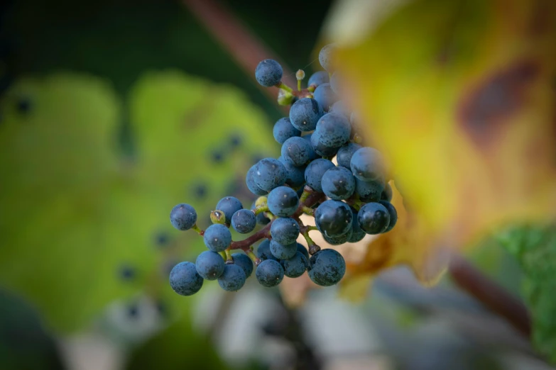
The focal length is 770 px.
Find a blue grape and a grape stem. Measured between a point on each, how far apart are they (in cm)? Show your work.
Blue grape: pixel (333, 217), depth ≈ 24.1 cm
Grape stem: pixel (266, 229), depth ≈ 26.1 cm
Offset in the image plane ≈ 2.2 cm
Depth offset = 26.1 − 24.1 = 2.0 cm
Straight-line distance = √(offset in the image plane² + depth offset²) = √(2.2² + 2.0²) = 3.0 cm
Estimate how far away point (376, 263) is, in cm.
34.8
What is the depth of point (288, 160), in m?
0.261
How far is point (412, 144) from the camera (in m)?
0.193
